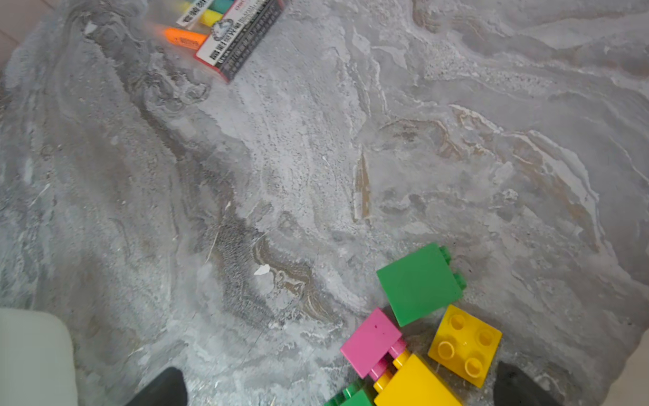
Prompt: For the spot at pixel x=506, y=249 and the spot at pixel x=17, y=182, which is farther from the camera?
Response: The spot at pixel x=17, y=182.

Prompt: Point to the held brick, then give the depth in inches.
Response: No held brick in view.

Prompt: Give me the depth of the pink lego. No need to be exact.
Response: 7 inches.

